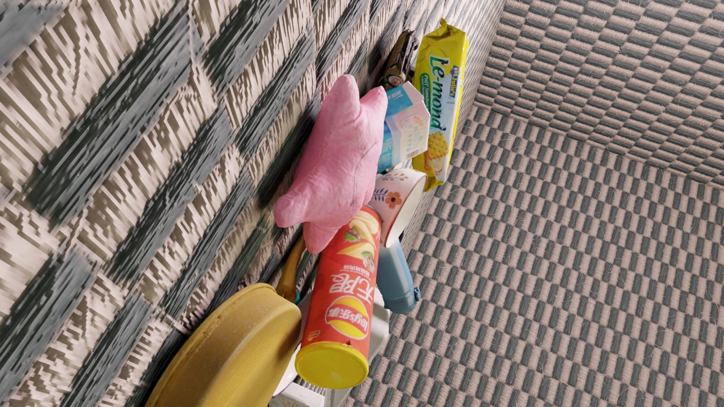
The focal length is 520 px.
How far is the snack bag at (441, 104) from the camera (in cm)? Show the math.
Edge pixels: (448, 24), (424, 190)
Actual size across the line of sight ≈ 26.0 cm
Size in the image = √((448 - 424)² + (190 - 24)²) = 168 px
Depth = focal length · actual size / size in the image = 520 · 26.0 / 168 = 80.5 cm
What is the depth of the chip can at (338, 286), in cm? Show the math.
Edge pixels: (362, 207), (346, 388)
Actual size across the line of sight ≈ 20.2 cm
Size in the image = √((362 - 346)² + (388 - 207)²) = 182 px
Depth = focal length · actual size / size in the image = 520 · 20.2 / 182 = 57.7 cm
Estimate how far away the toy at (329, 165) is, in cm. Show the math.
Edge pixels: (381, 86), (305, 247)
Actual size across the line of sight ≈ 18.6 cm
Size in the image = √((381 - 305)² + (247 - 86)²) = 178 px
Depth = focal length · actual size / size in the image = 520 · 18.6 / 178 = 54.3 cm
